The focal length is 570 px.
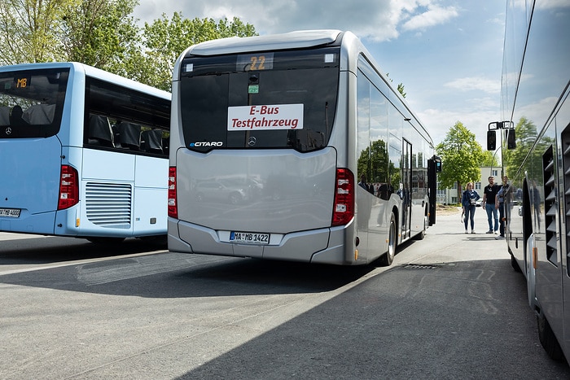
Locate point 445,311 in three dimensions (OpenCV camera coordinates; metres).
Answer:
(1.68, 1.27, 5.96)

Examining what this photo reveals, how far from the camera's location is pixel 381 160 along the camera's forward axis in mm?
8594

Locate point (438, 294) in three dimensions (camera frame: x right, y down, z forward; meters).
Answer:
(1.87, 1.28, 6.93)

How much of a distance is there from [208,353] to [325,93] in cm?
397

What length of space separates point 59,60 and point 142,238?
1647 cm

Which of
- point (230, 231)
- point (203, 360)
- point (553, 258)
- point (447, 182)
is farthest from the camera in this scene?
point (447, 182)

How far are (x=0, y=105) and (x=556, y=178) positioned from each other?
30.8ft

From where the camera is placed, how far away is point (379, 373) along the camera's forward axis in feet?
12.6

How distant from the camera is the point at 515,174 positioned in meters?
6.73

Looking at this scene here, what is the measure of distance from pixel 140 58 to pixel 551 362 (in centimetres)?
3360

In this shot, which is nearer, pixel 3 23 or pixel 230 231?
pixel 230 231

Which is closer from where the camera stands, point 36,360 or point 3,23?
point 36,360

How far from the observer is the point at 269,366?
3.91 metres

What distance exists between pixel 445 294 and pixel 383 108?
3354 millimetres

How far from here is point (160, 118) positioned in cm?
1161

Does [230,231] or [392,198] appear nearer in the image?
[230,231]

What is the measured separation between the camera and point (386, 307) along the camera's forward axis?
20.0ft

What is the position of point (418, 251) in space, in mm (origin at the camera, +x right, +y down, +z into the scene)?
(2999, 1367, 12750)

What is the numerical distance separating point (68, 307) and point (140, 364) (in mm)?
2164

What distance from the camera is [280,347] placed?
14.5ft

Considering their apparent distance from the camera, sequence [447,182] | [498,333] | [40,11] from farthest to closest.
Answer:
[447,182] → [40,11] → [498,333]

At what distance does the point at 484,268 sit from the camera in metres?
9.78

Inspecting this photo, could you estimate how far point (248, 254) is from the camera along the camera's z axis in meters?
7.30
